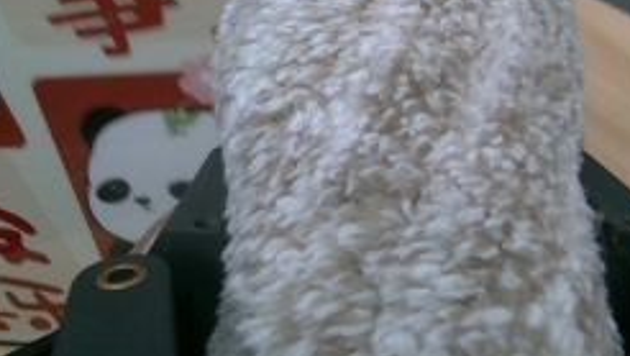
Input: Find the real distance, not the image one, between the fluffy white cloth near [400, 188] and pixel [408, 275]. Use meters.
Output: Roughly 0.011m.
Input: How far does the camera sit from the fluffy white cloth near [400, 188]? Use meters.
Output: Roughly 0.068m.
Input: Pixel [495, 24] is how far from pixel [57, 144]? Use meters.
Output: Roughly 0.200m.
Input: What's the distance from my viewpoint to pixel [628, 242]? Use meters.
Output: Roughly 0.072m.
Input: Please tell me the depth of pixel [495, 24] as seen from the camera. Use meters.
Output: Roughly 0.079m.
